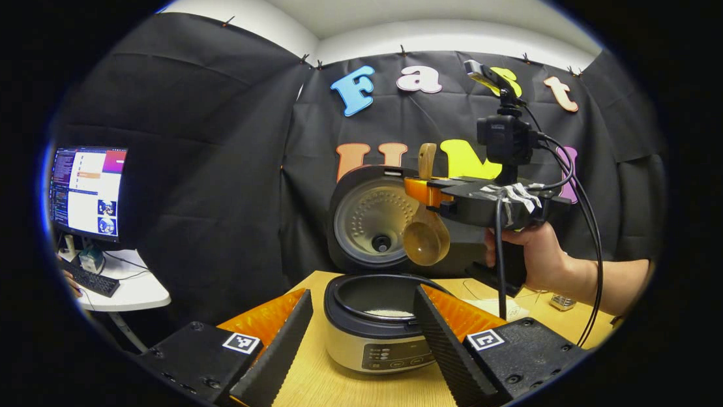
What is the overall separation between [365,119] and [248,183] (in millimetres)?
633

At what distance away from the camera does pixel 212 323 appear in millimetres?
603

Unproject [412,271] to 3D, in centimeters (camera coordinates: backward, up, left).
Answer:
(-78.9, -31.7, -20.8)

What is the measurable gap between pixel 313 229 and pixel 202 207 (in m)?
0.508

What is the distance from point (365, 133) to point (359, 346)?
0.901 meters

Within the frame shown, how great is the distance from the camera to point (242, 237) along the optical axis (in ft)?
2.566

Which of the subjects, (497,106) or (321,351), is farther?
(497,106)

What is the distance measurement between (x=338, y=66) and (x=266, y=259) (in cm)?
126.4

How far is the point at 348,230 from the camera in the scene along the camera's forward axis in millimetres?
394

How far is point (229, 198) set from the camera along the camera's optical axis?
75.2cm

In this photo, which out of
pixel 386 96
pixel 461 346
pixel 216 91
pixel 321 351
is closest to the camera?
pixel 461 346

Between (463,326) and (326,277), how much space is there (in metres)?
0.755

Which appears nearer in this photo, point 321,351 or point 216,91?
point 321,351

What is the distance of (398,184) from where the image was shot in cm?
36.9

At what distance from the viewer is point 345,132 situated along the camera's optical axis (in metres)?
0.929

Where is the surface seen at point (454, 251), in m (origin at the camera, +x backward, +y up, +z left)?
(-0.736, -0.214, -0.363)

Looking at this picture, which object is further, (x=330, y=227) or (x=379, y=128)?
(x=379, y=128)

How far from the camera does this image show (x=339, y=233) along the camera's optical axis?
15.30 inches

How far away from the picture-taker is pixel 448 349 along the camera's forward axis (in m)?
0.068

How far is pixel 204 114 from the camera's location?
601mm

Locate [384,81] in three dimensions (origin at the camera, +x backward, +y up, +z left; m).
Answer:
(-0.883, 0.705, -0.117)

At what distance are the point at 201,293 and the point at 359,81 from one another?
1.384m

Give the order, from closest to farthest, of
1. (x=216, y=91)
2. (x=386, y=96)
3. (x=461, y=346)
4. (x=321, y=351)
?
(x=461, y=346)
(x=321, y=351)
(x=216, y=91)
(x=386, y=96)
